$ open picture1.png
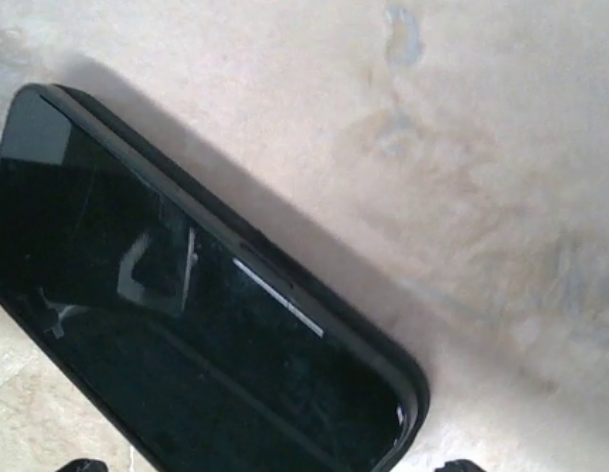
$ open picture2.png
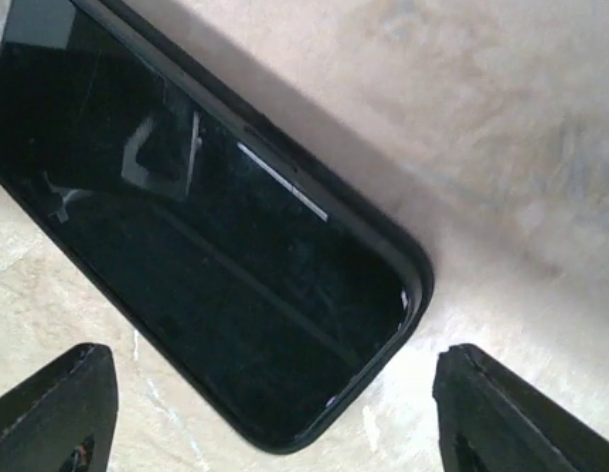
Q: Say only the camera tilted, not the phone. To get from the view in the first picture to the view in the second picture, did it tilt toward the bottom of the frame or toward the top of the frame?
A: Toward the bottom of the frame
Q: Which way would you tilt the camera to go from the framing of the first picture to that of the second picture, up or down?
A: Down
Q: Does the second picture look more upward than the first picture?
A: No
